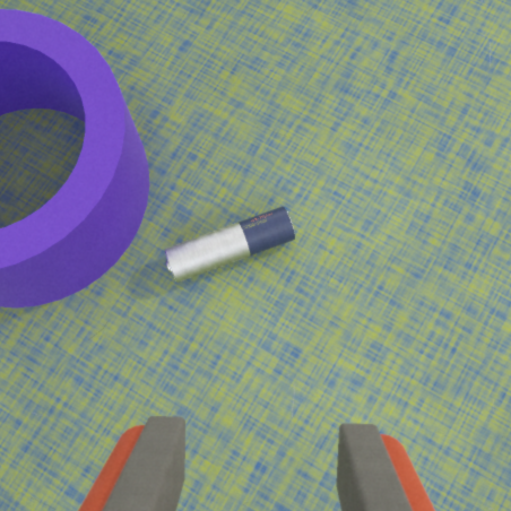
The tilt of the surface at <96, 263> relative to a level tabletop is 90°.
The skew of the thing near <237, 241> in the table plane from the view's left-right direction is 21°.
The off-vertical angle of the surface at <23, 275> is 0°.
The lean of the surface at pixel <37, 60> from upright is 0°.
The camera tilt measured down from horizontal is 72°.
